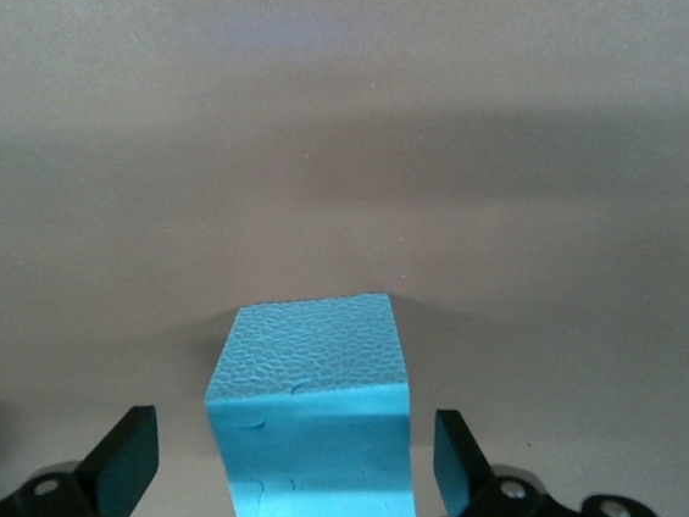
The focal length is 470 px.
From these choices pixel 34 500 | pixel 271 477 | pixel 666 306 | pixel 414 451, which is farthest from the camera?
pixel 414 451

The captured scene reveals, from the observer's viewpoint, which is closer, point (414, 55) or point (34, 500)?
point (34, 500)

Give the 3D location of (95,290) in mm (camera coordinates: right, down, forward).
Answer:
(-98, 13, 182)

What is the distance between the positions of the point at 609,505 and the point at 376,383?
0.197 ft

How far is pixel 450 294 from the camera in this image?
0.186 meters

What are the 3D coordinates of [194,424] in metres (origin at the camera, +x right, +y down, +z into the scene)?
(-0.066, 0.074, 0.207)

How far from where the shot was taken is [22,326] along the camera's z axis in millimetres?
187

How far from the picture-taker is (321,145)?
16.3cm

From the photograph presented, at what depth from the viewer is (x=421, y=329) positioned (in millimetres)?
192

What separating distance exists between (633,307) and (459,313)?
0.228 ft

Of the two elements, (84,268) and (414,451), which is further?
(414,451)

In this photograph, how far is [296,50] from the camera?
0.152 meters

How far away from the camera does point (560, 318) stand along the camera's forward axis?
0.191 metres

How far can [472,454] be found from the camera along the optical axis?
4.79 inches

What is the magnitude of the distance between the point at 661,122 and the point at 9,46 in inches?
8.69

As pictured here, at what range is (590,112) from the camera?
0.529 feet

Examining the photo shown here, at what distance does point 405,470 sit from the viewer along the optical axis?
142mm

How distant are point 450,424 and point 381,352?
0.029 metres

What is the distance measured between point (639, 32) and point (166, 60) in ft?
0.506

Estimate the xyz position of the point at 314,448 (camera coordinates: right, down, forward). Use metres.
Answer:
(-0.009, 0.056, 0.139)

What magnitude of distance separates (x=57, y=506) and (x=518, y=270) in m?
0.160

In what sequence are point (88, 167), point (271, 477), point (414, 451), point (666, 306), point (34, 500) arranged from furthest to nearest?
point (414, 451) > point (666, 306) > point (88, 167) > point (271, 477) > point (34, 500)

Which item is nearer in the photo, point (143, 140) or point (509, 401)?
point (143, 140)
